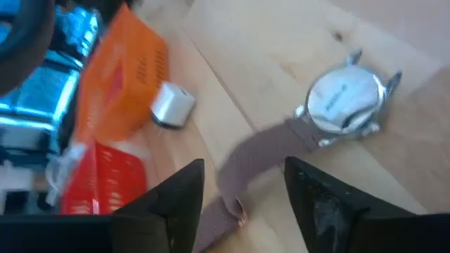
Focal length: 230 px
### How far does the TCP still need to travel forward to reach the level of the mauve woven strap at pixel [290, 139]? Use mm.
Looks like 20 mm.

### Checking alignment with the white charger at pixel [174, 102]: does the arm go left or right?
The answer is left.

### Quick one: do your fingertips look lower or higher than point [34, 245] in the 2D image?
In the 2D image, the fingertips appear higher than point [34, 245].

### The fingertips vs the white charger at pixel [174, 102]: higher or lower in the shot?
In the shot, the fingertips appear lower than the white charger at pixel [174, 102].

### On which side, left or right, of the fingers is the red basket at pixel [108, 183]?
The red basket at pixel [108, 183]? left.

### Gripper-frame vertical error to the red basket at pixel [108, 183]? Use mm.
Shift 64 mm down.

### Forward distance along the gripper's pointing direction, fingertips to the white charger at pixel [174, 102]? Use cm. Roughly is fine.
Still 10 cm.

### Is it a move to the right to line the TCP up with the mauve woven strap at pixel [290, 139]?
yes

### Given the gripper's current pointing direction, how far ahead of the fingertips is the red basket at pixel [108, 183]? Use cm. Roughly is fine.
Estimated 8 cm.

